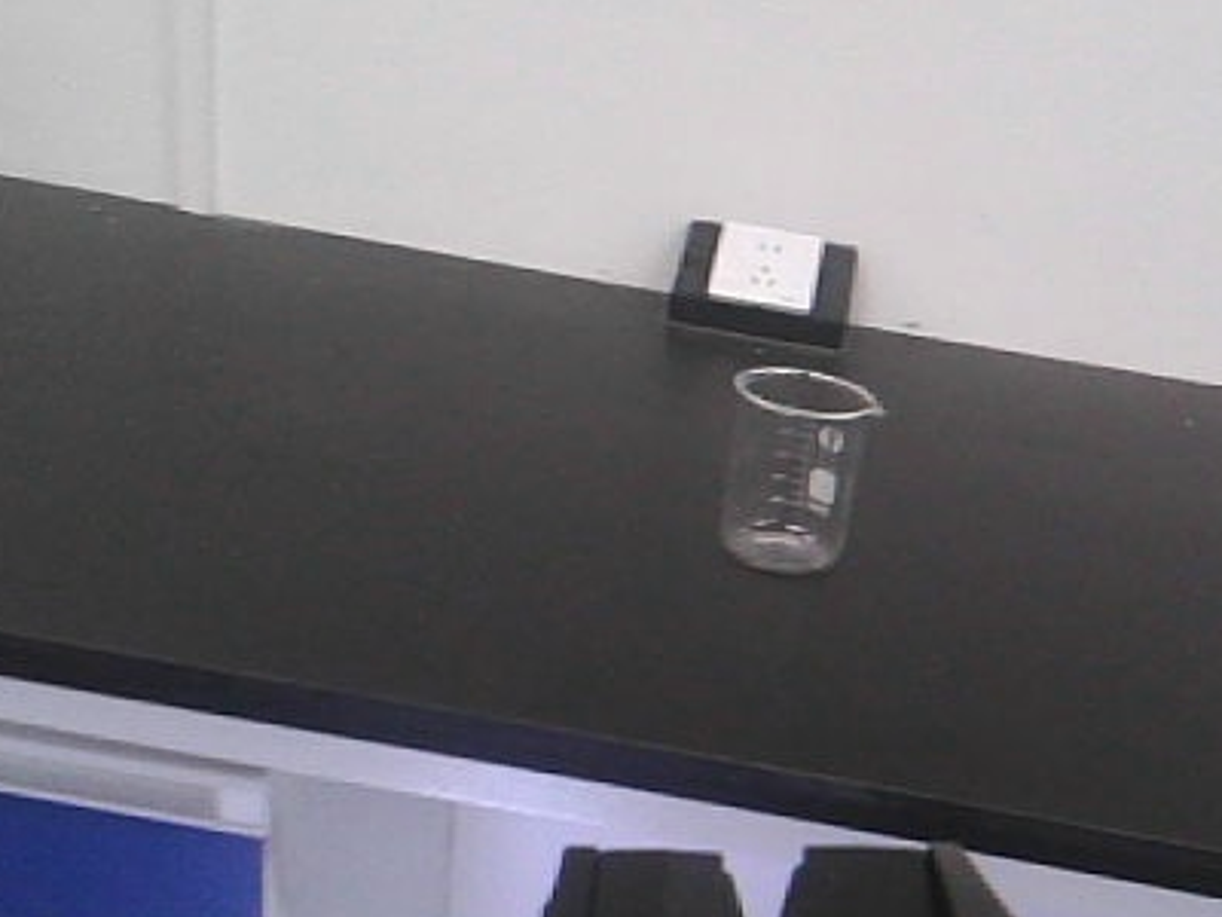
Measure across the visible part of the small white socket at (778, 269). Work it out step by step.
True size ≈ 8.6 cm
Opposite edges: (714, 259), (817, 276)
Size in pixels = √((817 - 714)² + (276 - 259)²) = 104 px
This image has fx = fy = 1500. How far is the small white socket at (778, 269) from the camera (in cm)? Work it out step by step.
Depth = focal length · true size / size in pixels = 1500 · 8.6 / 104 = 124.0 cm
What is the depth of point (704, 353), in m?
1.169
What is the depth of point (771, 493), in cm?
79.8
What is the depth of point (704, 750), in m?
0.651
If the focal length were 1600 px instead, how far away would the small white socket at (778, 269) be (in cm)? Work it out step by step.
Depth = focal length · true size / size in pixels = 1600 · 8.6 / 104 = 132.3 cm
